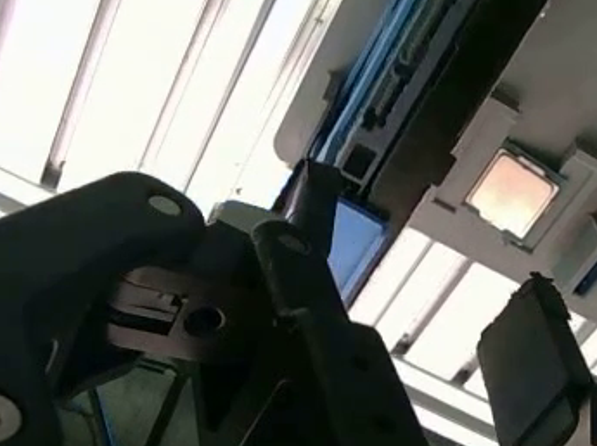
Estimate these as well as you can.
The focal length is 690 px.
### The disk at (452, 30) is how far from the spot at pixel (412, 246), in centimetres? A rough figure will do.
About 20 cm.

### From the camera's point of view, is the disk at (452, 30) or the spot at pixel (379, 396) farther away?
The disk at (452, 30).

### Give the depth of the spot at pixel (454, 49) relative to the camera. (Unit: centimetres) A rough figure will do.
About 15 cm.

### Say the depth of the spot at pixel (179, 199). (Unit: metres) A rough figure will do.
About 0.11 m.

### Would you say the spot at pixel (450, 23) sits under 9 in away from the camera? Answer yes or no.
Yes.

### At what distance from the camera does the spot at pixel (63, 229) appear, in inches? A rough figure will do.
About 4 in.

